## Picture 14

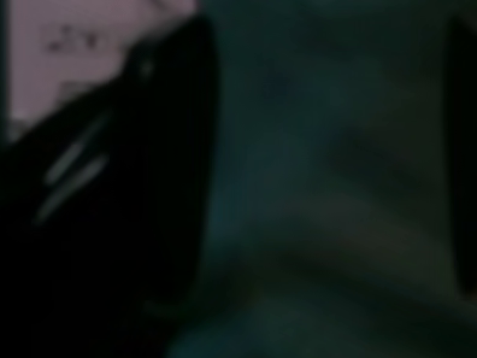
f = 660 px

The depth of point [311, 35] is 19.3cm.
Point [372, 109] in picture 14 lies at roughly 19.5cm from the camera.
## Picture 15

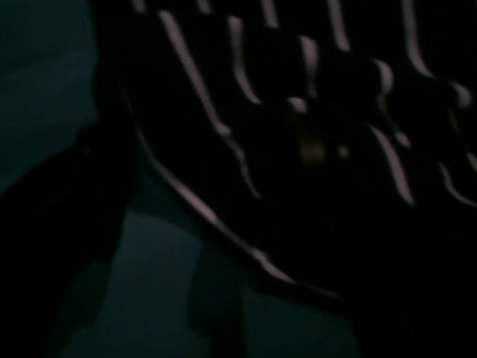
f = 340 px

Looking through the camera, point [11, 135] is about 11.2cm away.
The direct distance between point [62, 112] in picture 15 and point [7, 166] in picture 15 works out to 2.7cm.
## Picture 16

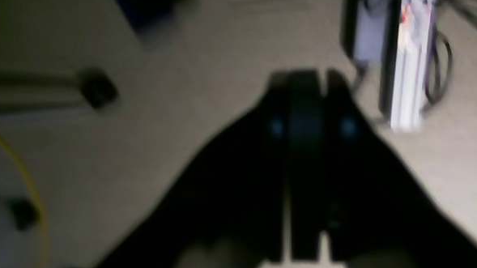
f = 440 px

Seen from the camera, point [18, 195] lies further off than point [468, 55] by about 32.6cm.
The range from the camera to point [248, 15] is 83.2cm.
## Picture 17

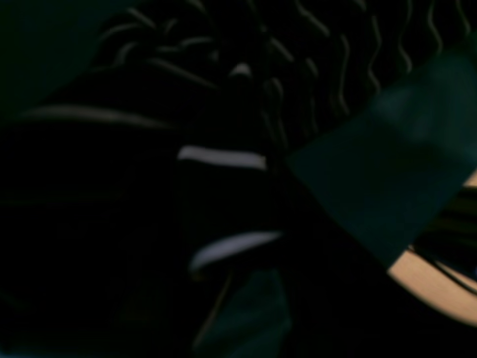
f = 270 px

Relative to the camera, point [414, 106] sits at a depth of 20.3cm.
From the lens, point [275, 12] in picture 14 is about 19.2cm away.
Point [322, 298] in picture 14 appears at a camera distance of 19.3cm.
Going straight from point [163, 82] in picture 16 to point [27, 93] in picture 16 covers 28.1cm.
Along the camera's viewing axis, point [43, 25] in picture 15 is 11.6cm out.
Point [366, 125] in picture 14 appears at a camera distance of 19.5cm.
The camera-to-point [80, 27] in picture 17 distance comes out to 18.5cm.
